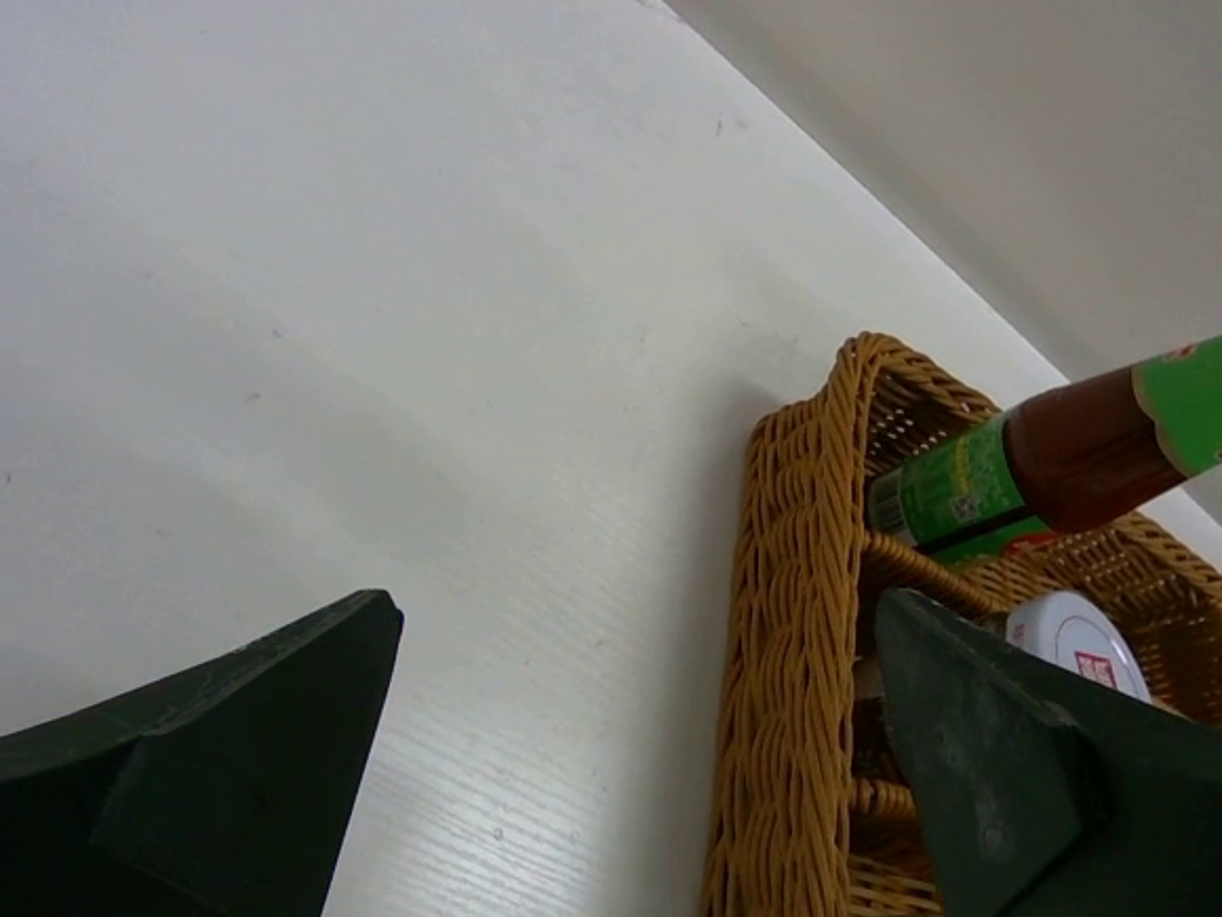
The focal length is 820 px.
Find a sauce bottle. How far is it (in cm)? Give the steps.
Location: (1092, 447)
Opposite edges: (1099, 375), (1144, 500)
Size in the image = sqrt((1144 - 1099)^2 + (500 - 375)^2) = 133 px
True size: about 4.4 cm
Depth = focal length * true size / size in the image = 820 * 4.4 / 133 = 27.1 cm
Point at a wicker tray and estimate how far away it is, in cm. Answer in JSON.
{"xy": [816, 844], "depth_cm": 21.6}
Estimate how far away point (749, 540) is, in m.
0.318
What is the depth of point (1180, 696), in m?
0.418
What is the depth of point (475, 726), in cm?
23.8
